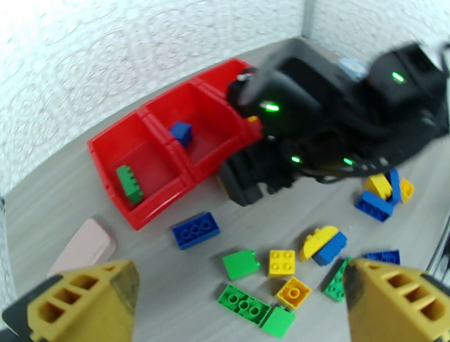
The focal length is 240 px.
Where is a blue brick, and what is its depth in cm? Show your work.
Pixel: (200, 228)
Edge pixels: (190, 219), (201, 242)
Size in pixels = sqrt((201 - 190)^2 + (242 - 219)^2) = 25 px
True size ≈ 3.6 cm
Distance = focal length * true size / size in pixels = 240 * 3.6 / 25 = 34.6 cm
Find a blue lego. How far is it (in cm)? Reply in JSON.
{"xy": [330, 251], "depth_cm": 28.6}
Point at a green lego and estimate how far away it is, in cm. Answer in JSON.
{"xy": [241, 262], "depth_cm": 28.5}
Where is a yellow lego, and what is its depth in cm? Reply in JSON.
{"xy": [282, 260], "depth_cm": 27.7}
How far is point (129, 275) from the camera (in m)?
0.083
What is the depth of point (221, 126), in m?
0.441
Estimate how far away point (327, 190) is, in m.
0.376
